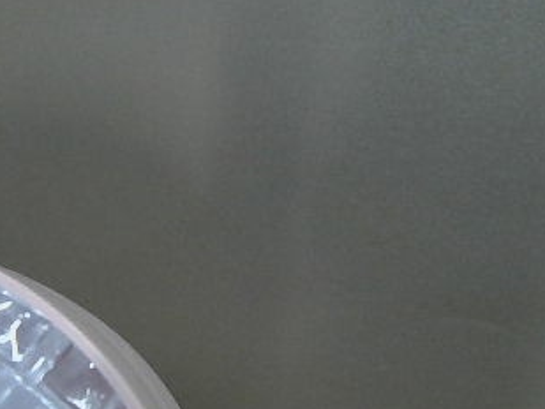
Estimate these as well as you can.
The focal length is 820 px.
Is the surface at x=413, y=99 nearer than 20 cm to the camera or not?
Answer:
no
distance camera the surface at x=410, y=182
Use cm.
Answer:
approximately 28.0 cm
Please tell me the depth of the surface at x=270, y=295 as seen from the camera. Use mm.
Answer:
approximately 289 mm
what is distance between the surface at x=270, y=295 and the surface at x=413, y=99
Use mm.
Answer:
approximately 84 mm
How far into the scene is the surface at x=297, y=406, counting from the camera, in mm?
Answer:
approximately 284 mm
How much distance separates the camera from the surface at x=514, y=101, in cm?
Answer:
approximately 27.4 cm
